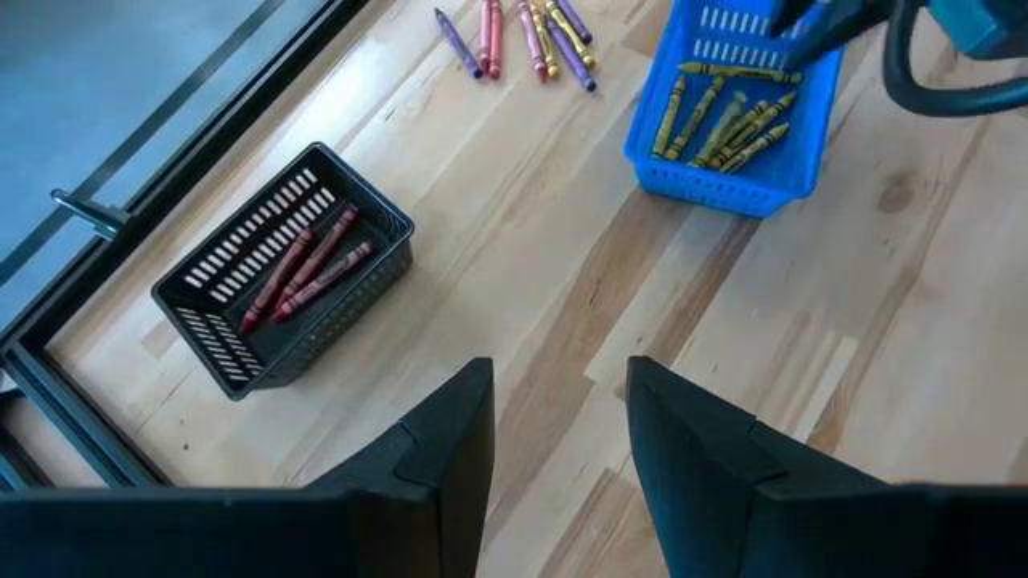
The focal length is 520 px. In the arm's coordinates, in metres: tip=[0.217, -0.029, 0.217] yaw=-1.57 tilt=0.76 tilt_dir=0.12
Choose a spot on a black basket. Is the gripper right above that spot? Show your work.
Black basket: at (204, 294)
Where the gripper would land: (580, 470)
Offset right in the picture ≈ -0.261 m
Offset up in the picture ≈ 0.120 m
Picture right, in the arm's axes = (cos(yaw), sin(yaw)) = (cos(-1.57), sin(-1.57)) = (0.001, -1.000)
Picture up, in the arm's axes = (-sin(yaw), cos(yaw)) = (1.000, 0.001)
Move = offset right × picture right + offset up × picture up = -0.261 × (0.001, -1.000) + 0.120 × (1.000, 0.001) = (0.120, 0.261) m
New position = tip + move = (0.217, -0.029) + (0.120, 0.261) = (0.337, 0.232) m
Distance to move = √(0.120² + 0.261²) = 0.287 m
Lined up (within 0.02 m)? 0.287 ≥ 0.02, so no
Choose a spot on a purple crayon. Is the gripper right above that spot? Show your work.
Purple crayon: at (458, 45)
Where the gripper would land: (580, 470)
Offset right in the picture ≈ -0.086 m
Offset up in the picture ≈ 0.346 m
Picture right, in the arm's axes = (cos(yaw), sin(yaw)) = (cos(-1.57), sin(-1.57)) = (0.001, -1.000)
Picture up, in the arm's axes = (-sin(yaw), cos(yaw)) = (1.000, 0.001)
Move = offset right × picture right + offset up × picture up = -0.086 × (0.001, -1.000) + 0.346 × (1.000, 0.001) = (0.346, 0.086) m
New position = tip + move = (0.217, -0.029) + (0.346, 0.086) = (0.563, 0.057) m
Distance to move = √(0.346² + 0.086²) = 0.357 m
Lined up (within 0.02 m)? 0.357 ≥ 0.02, so no
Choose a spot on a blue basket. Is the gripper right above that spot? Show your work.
Blue basket: at (715, 32)
Where the gripper would land: (580, 470)
Offset right in the picture ≈ 0.116 m
Offset up in the picture ≈ 0.301 m
Picture right, in the arm's axes = (cos(yaw), sin(yaw)) = (cos(-1.57), sin(-1.57)) = (0.001, -1.000)
Picture up, in the arm's axes = (-sin(yaw), cos(yaw)) = (1.000, 0.001)
Move = offset right × picture right + offset up × picture up = 0.116 × (0.001, -1.000) + 0.301 × (1.000, 0.001) = (0.301, -0.116) m
New position = tip + move = (0.217, -0.029) + (0.301, -0.116) = (0.518, -0.145) m
Distance to move = √(0.301² + (-0.116)²) = 0.323 m
Lined up (within 0.02 m)? 0.323 ≥ 0.02, so no
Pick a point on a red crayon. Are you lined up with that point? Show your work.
Red crayon: at (273, 286)
Where the gripper would land: (580, 470)
Offset right in the picture ≈ -0.218 m
Offset up in the picture ≈ 0.130 m
Picture right, in the arm's axes = (cos(yaw), sin(yaw)) = (cos(-1.57), sin(-1.57)) = (0.001, -1.000)
Picture up, in the arm's axes = (-sin(yaw), cos(yaw)) = (1.000, 0.001)
Move = offset right × picture right + offset up × picture up = -0.218 × (0.001, -1.000) + 0.130 × (1.000, 0.001) = (0.130, 0.218) m
New position = tip + move = (0.217, -0.029) + (0.130, 0.218) = (0.347, 0.189) m
Distance to move = √(0.130² + 0.218²) = 0.254 m
Lined up (within 0.02 m)? 0.254 ≥ 0.02, so no
